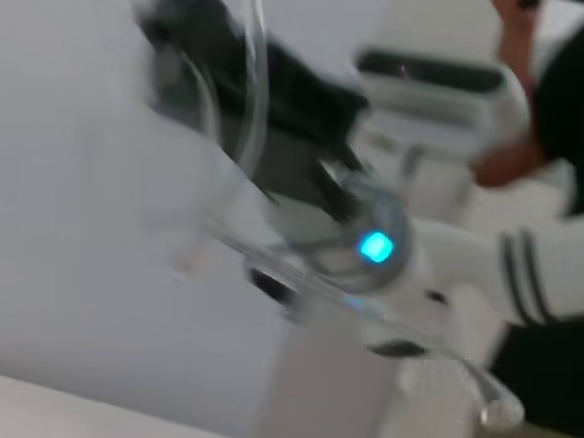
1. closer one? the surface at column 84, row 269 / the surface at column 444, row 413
the surface at column 84, row 269
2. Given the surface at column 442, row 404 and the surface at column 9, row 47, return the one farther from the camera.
the surface at column 442, row 404
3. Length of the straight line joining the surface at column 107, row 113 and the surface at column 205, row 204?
around 13 cm
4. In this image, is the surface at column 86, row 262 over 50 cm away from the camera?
yes
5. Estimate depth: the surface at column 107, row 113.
around 77 cm
